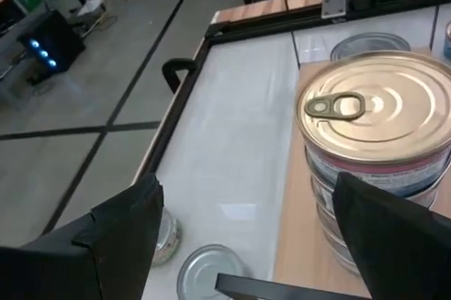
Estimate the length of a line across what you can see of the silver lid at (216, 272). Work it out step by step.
Physical size ~ 8.6 cm
Edge pixels: (179, 272), (244, 272)
Size in pixels = 244 - 179 = 65 px
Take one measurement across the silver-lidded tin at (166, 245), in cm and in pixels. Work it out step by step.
Physical size ~ 6.6 cm
Edge pixels: (163, 263), (173, 217)
Size in pixels = sqrt((173 - 163)**2 + (263 - 217)**2) = 47 px
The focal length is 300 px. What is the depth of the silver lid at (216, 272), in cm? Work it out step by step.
Distance from the camera = focal length * physical size / size in pixels = 300 * 8.6 / 65 = 39.7 cm
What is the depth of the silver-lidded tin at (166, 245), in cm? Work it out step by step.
Distance from the camera = focal length * physical size / size in pixels = 300 * 6.6 / 47 = 42.1 cm
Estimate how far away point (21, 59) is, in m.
3.49
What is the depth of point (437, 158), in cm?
14.3
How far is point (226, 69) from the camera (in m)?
0.72
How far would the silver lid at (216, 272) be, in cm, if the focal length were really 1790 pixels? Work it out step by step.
Distance from the camera = focal length * physical size / size in pixels = 1790 * 8.6 / 65 = 236.8 cm
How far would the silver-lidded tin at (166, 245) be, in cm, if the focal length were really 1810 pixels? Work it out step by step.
Distance from the camera = focal length * physical size / size in pixels = 1810 * 6.6 / 47 = 254.2 cm
